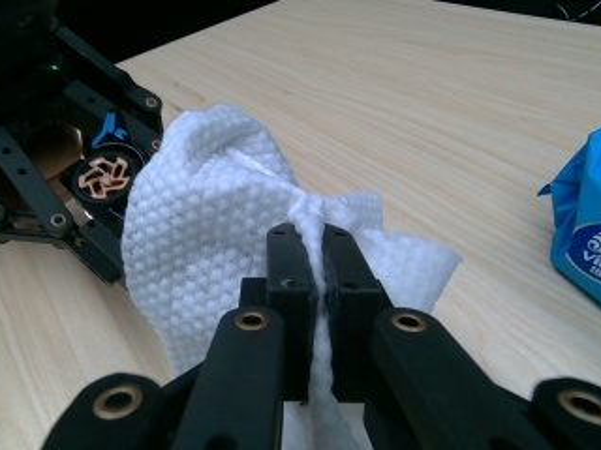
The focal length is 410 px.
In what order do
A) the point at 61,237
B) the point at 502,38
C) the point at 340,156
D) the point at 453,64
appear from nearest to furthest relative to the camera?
the point at 61,237, the point at 340,156, the point at 453,64, the point at 502,38

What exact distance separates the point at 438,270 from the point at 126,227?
3.59 inches

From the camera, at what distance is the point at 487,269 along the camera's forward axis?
20.6 centimetres

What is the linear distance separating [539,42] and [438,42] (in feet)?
0.280

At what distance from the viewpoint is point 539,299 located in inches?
7.54

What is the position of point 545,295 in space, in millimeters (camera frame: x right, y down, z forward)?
(109, 32, 193)

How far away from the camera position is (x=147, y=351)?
0.187 m

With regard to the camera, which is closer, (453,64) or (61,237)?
(61,237)

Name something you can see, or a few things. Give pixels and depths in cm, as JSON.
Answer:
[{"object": "white wipe", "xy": [213, 272], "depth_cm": 11.4}]

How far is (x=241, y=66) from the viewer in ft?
1.374

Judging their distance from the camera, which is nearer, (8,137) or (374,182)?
(8,137)

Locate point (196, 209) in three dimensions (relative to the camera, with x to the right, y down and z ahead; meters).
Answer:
(-0.027, -0.004, 0.105)

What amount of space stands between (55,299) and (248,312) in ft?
0.633

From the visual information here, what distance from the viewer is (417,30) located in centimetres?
43.4

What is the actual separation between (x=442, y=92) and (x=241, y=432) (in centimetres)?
33.8

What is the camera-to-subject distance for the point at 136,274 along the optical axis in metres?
0.115

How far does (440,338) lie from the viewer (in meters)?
0.066

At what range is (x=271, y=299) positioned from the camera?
0.243ft
